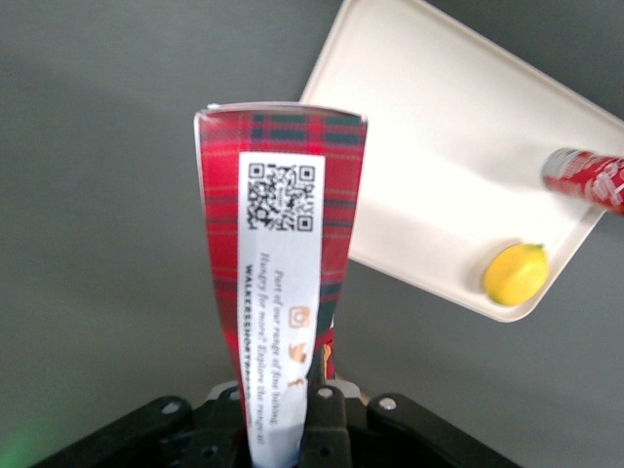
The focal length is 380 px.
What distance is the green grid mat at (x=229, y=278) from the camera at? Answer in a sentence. This image doesn't seem to have a green grid mat in it.
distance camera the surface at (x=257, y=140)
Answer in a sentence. The camera sees the surface at (x=257, y=140) at a depth of 2.8 in.
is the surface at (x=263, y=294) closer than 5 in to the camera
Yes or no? Yes.
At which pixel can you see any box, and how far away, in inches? (x=284, y=283), 3.0 in
